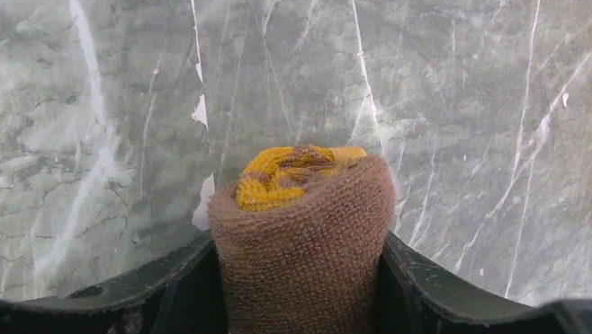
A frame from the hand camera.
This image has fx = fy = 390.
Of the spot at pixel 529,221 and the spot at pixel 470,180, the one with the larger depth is the spot at pixel 529,221.
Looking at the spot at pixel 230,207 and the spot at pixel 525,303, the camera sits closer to the spot at pixel 230,207.
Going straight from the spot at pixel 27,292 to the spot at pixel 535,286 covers 297 mm.
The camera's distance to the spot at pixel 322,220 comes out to 102 mm.
